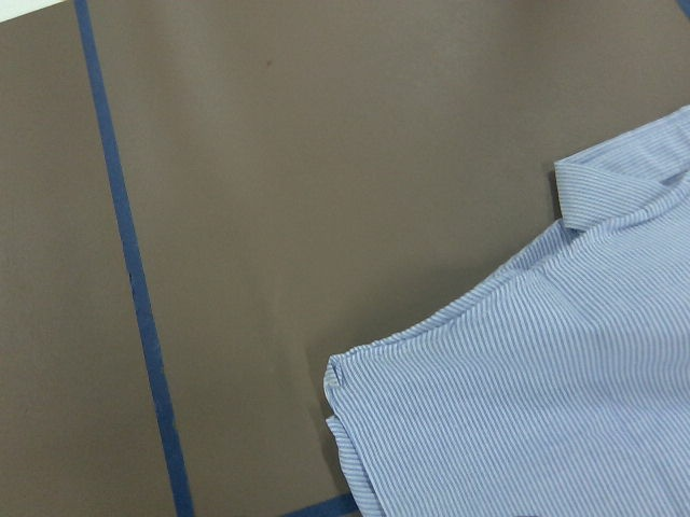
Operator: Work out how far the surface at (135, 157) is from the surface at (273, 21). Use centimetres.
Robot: Around 13.6 centimetres.
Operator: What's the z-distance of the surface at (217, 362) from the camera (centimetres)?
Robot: Around 29.0 centimetres.
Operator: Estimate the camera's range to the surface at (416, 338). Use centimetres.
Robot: Looks like 27.8 centimetres.
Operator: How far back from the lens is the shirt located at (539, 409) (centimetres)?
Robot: 26.7 centimetres.
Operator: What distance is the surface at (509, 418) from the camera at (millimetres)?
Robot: Maybe 267 millimetres.
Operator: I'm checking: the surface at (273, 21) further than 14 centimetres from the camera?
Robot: yes
